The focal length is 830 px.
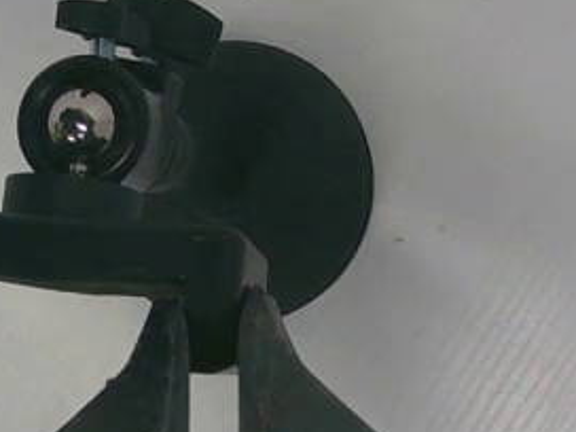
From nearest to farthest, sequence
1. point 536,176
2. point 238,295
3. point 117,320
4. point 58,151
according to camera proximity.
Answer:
point 238,295, point 58,151, point 536,176, point 117,320

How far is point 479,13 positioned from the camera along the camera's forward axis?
324 millimetres

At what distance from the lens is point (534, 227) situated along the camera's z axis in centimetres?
31.7

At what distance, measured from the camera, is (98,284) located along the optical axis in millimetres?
140

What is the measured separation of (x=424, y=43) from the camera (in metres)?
0.33

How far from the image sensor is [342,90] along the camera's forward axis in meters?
0.33

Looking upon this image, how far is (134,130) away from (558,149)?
0.20 metres

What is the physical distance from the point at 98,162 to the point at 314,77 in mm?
179

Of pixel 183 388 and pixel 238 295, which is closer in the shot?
pixel 183 388

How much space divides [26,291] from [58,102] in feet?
0.67

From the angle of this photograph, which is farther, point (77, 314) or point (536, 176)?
point (77, 314)

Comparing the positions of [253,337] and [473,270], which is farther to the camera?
[473,270]

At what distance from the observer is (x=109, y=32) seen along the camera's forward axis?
168mm

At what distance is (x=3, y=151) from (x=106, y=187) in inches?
8.61

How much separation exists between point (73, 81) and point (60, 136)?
12mm

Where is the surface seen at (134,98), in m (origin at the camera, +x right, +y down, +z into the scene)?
(-0.030, -0.023, 0.161)

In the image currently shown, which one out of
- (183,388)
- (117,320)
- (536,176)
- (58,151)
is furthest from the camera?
(117,320)

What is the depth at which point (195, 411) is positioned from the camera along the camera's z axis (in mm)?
331

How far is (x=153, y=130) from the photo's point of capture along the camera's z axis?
0.533 ft

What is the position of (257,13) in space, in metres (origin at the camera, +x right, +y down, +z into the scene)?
(-0.013, -0.082, 0.338)

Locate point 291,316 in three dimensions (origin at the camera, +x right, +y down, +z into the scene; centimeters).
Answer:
(0.1, 4.0, 32.8)

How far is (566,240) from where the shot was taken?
315 millimetres
